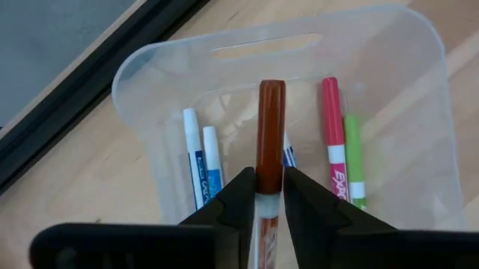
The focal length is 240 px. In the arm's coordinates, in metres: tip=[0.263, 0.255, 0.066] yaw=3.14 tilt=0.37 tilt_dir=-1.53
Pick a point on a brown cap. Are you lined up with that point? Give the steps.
Brown cap: at (269, 175)
Going straight down, the gripper lands at: (263, 179)
Offset right in the image ~ 0.002 m
Offset up in the image ~ 0.003 m
Image right, in the arm's axes = (cos(yaw), sin(yaw)) = (cos(3.14), sin(3.14)) = (-1.000, 0.002)
Image up, in the arm's axes = (-sin(yaw), cos(yaw)) = (-0.002, -1.000)
Move = offset right * image right + offset up * image up = 0.002 * (-1.000, 0.002) + 0.003 * (-0.002, -1.000) = (-0.002, -0.003) m
New position = tip + move = (0.263, 0.255) + (-0.002, -0.003) = (0.261, 0.252) m
Length of the move = sqrt((-0.002)**2 + (-0.003)**2) = 0.004 m
Lined up (within 0.02 m)? 0.004 < 0.02, so yes
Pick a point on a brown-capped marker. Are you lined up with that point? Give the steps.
Brown-capped marker: at (271, 120)
Going straight down, the gripper lands at: (263, 179)
Offset right in the image ~ 0.003 m
Offset up in the image ~ 0.025 m
Image right, in the arm's axes = (cos(yaw), sin(yaw)) = (cos(3.14), sin(3.14)) = (-1.000, 0.002)
Image up, in the arm's axes = (-sin(yaw), cos(yaw)) = (-0.002, -1.000)
Move = offset right * image right + offset up * image up = 0.003 * (-1.000, 0.002) + 0.025 * (-0.002, -1.000) = (-0.003, -0.025) m
New position = tip + move = (0.263, 0.255) + (-0.003, -0.025) = (0.260, 0.230) m
Length of the move = sqrt((-0.003)**2 + (-0.025)**2) = 0.025 m
Lined up (within 0.02 m)? 0.025 >= 0.02, so no
